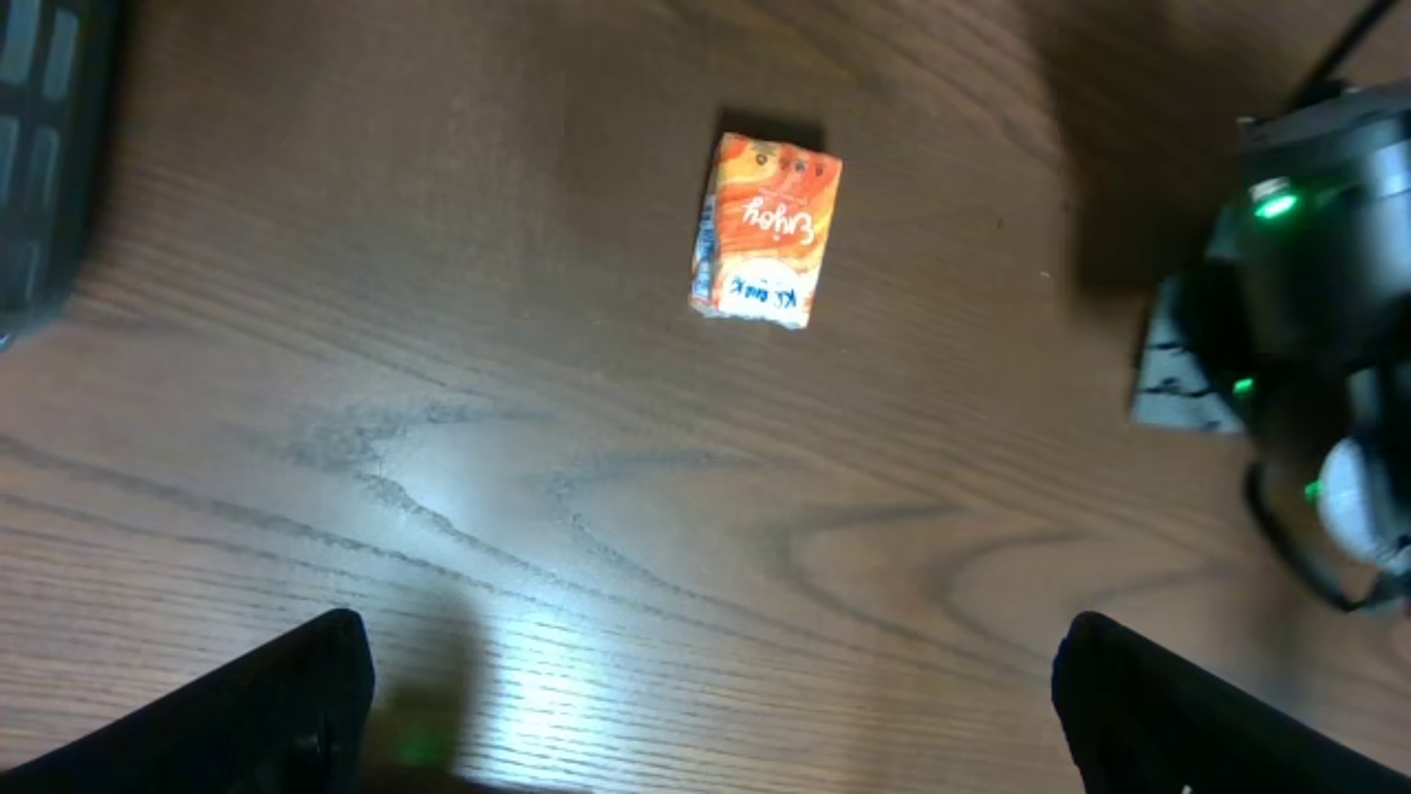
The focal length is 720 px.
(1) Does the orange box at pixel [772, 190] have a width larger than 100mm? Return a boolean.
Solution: False
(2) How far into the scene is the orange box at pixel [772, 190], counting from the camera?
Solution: Depth: 0.297m.
